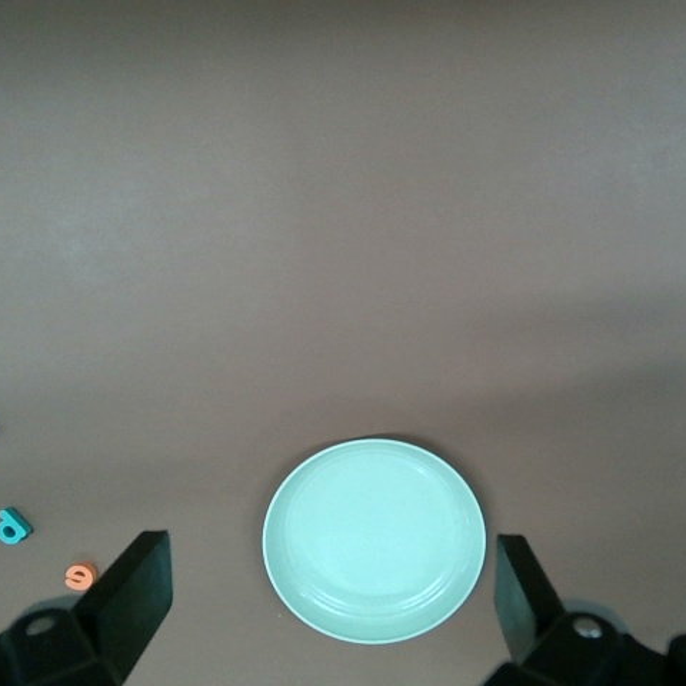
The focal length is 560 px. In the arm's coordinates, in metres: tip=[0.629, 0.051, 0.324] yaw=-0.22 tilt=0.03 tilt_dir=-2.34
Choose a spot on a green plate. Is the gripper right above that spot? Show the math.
Green plate: at (376, 529)
Going straight down, the gripper lands at: (364, 361)
Offset right in the image ≈ 0.009 m
Offset up in the image ≈ -0.158 m
Image right, in the arm's axes = (cos(yaw), sin(yaw)) = (cos(-0.22), sin(-0.22)) = (0.976, -0.218)
Image up, in the arm's axes = (-sin(yaw), cos(yaw)) = (0.218, 0.976)
Move = offset right * image right + offset up * image up = 0.009 * (0.976, -0.218) + (-0.158) * (0.218, 0.976) = (-0.026, -0.156) m
Goal = tip + move = (0.629, 0.051) + (-0.026, -0.156) = (0.603, -0.105) m
Length of the move = sqrt((-0.026)^2 + (-0.156)^2) = 0.158 m
Lined up (within 0.02 m)? 0.158 >= 0.02, so no
